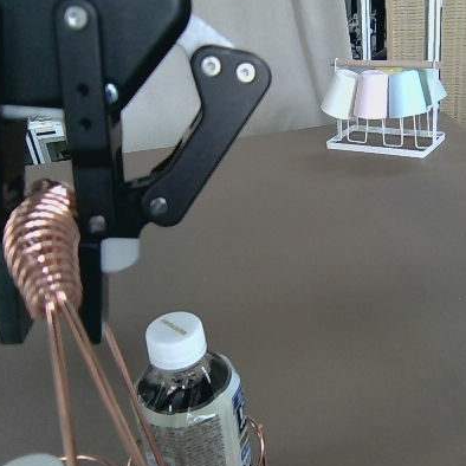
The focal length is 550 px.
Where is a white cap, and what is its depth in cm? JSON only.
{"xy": [174, 335], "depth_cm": 29.0}
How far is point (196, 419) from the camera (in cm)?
29.6
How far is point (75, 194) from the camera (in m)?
0.18
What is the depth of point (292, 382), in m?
0.56
